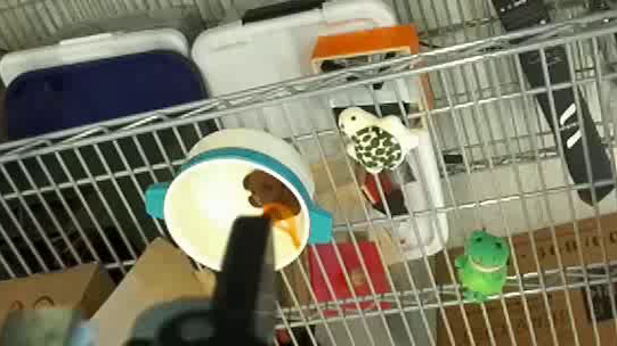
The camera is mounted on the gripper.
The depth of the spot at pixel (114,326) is 748 mm.
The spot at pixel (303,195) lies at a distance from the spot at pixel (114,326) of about 213 mm.
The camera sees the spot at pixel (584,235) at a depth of 1503 mm.
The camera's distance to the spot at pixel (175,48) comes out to 1160 mm.
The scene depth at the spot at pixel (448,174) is 1392 mm.
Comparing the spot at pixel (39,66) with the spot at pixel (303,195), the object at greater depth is the spot at pixel (39,66).
